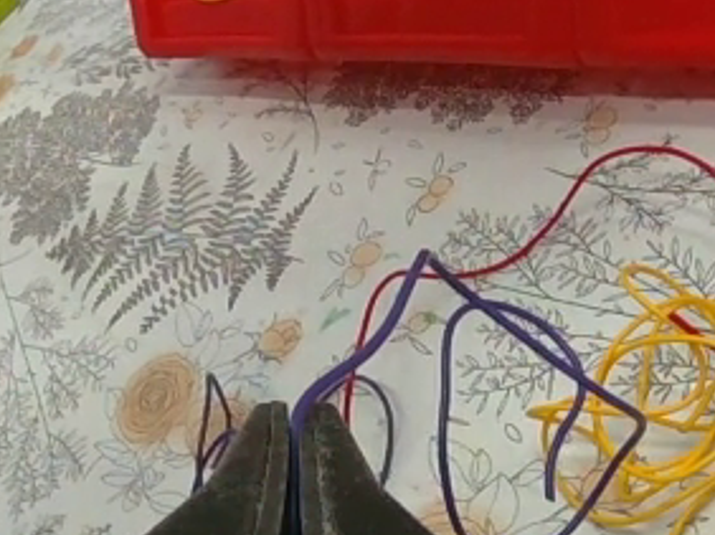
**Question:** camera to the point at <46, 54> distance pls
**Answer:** 61.3 cm

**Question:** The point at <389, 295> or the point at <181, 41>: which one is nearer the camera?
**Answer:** the point at <389, 295>

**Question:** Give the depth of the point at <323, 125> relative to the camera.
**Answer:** 42.2 cm

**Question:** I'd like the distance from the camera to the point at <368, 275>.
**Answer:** 35.9 cm

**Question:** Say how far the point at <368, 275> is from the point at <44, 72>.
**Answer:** 33.1 cm

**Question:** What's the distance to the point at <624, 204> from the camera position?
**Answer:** 31.8 cm

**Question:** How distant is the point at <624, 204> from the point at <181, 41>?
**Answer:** 23.3 cm

